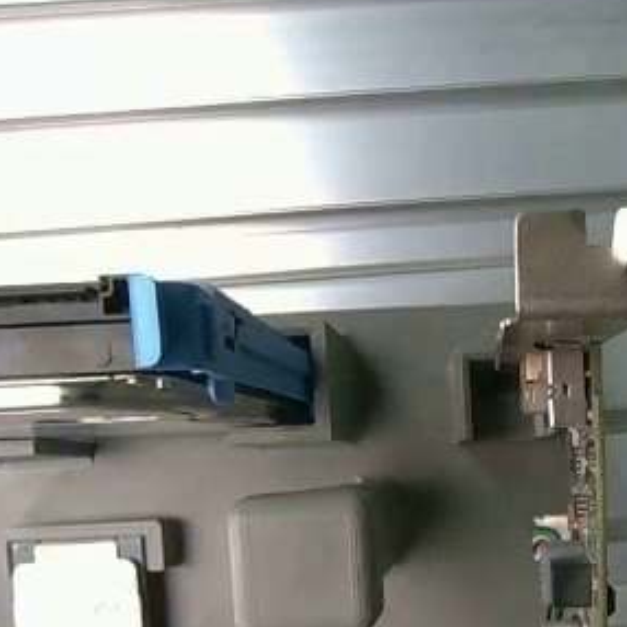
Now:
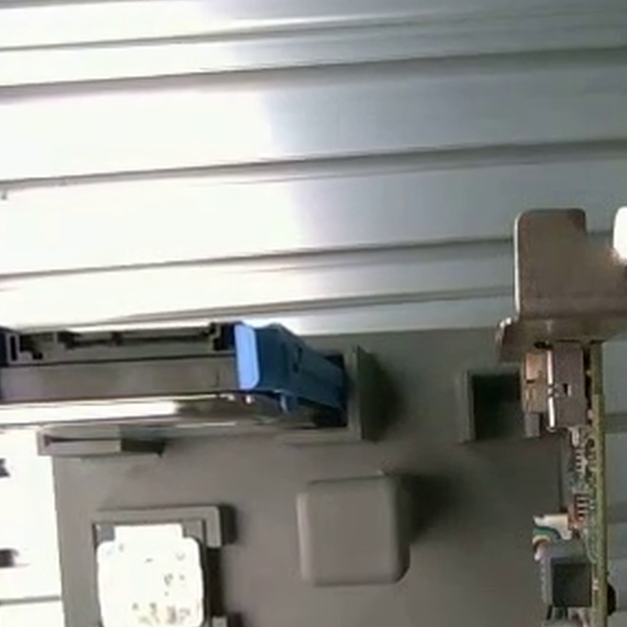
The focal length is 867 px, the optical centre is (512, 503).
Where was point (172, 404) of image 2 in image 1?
[56, 389]
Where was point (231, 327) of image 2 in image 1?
[124, 281]
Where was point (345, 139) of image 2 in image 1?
[320, 77]
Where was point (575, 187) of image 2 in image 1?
[594, 135]
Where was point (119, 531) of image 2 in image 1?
[40, 551]
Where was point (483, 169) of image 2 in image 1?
[483, 114]
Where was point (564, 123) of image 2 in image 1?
[580, 58]
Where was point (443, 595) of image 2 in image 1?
out of view
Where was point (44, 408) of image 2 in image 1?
out of view
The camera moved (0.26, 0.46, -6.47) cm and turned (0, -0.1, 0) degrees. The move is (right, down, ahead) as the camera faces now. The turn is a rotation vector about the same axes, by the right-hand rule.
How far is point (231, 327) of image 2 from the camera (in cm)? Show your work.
In image 1: (124, 281)
Lens distortion: small
Corrected for the turn = (124, 281) rotated by (0, 0.1, 0) degrees = (126, 281)
Parallax in x = 126 - 231 = -105 px
Pixels from centre = 126 - 512 = -386 px
Depth = (focal length * move right - pixels from centre * move ahead) / parallax = (867 * 0.26 - (-386) * (-6.47)) / (-105) = (225.42 - 2497.42) / (-105) = -2272 / (-105) = 21.6 cm
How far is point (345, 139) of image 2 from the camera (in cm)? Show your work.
In image 1: (320, 77)
Lens distortion: small
Corrected for the turn = (320, 77) rotated by (0, 0.1, 0) degrees = (322, 77)
Parallax in y = 77 - 139 = -62 px
Pixels from centre = 77 - 503 = -426 px
Depth = (focal length * move down - pixels from centre * move ahead) / parallax = (867 * 0.46 - (-426) * (-6.47)) / (-62) = (398.82 - 2756.22) / (-62) = -2357.4 / (-62) = 38.0 cm
